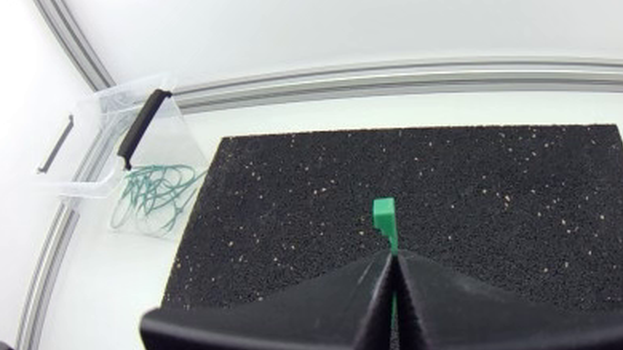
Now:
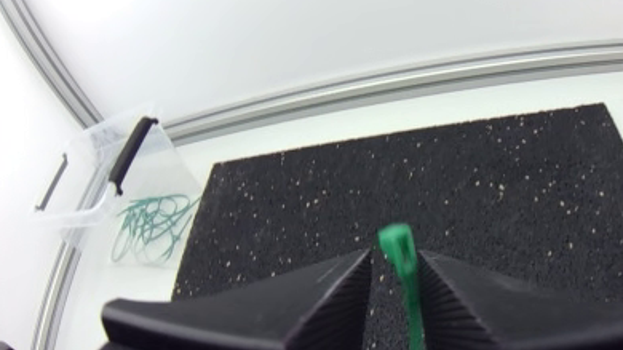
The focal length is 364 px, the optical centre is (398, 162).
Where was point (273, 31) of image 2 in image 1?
[295, 11]
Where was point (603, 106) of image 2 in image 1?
[615, 128]
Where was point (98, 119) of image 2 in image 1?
[107, 80]
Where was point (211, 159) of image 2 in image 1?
[220, 132]
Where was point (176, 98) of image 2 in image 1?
[188, 67]
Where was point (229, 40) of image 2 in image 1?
[248, 15]
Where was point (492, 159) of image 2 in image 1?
[501, 168]
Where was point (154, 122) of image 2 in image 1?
[167, 95]
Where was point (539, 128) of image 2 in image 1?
[550, 142]
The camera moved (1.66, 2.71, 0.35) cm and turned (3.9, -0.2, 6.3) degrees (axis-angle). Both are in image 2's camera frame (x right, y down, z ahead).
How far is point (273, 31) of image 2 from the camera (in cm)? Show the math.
Match in image 1: (295, 11)
Lens distortion: too large to triangulate
Estimated depth: about 51.3 cm
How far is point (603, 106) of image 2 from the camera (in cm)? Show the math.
Match in image 1: (615, 128)
Lens distortion: too large to triangulate
Estimated depth: about 43.9 cm
